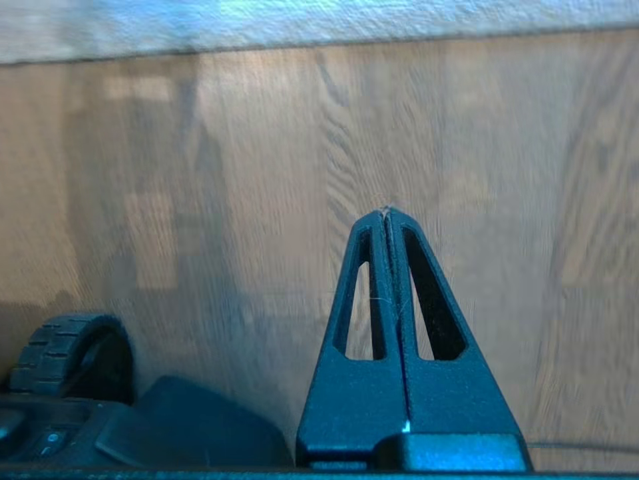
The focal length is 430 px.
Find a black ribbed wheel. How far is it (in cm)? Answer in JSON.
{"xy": [74, 362], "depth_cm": 44.8}
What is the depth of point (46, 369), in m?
0.43
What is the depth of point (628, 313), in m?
0.50
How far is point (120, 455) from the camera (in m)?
0.34
